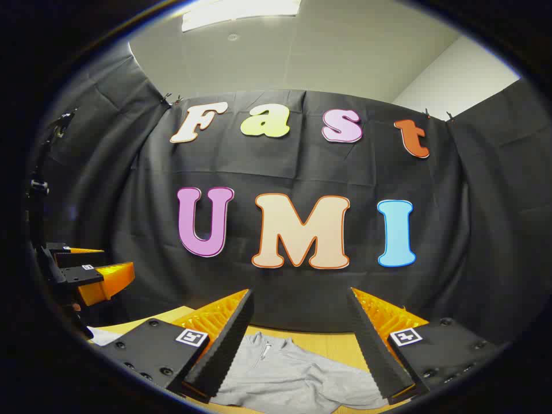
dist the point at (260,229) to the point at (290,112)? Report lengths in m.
About 0.672 m.

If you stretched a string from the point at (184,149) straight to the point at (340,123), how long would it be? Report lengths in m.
Best guess: 0.768 m.

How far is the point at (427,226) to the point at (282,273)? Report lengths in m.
Approximately 0.660 m.

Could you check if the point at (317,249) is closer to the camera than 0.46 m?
No.

